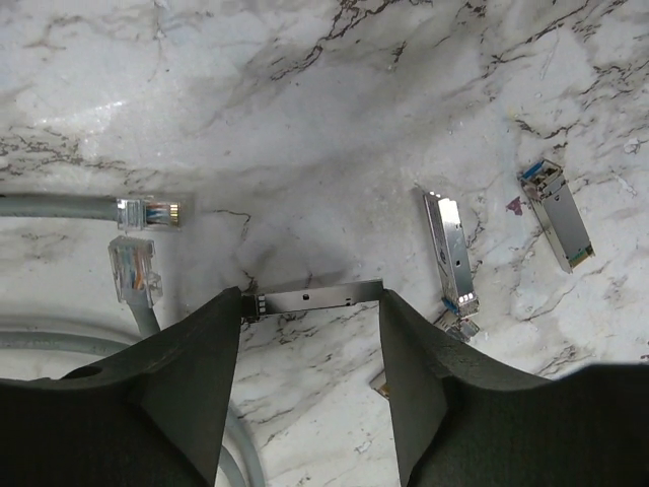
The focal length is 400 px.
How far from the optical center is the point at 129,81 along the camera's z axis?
13.2cm

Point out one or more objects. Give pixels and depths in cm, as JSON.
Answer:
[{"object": "small silver plug module", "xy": [315, 296], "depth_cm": 15.6}]

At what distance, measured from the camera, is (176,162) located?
0.470 ft

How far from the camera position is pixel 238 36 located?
135 mm

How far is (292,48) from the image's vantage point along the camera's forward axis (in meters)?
0.139

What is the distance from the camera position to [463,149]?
0.165 metres

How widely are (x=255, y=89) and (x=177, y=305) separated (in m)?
0.089

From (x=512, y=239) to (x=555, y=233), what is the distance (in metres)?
0.018

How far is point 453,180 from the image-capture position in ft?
0.552

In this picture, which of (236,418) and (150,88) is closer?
(150,88)

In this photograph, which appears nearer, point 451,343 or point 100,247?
point 451,343

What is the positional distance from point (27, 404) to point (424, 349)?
2.81 inches

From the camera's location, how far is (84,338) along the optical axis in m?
0.151

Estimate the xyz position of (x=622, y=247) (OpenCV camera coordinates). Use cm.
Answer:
(14.9, -0.1, 19.9)

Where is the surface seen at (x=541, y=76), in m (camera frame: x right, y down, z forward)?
(0.088, -0.071, 0.162)

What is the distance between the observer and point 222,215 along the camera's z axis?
15.3 centimetres

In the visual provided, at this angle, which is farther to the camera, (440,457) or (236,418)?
(236,418)

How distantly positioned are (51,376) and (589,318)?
0.843 ft
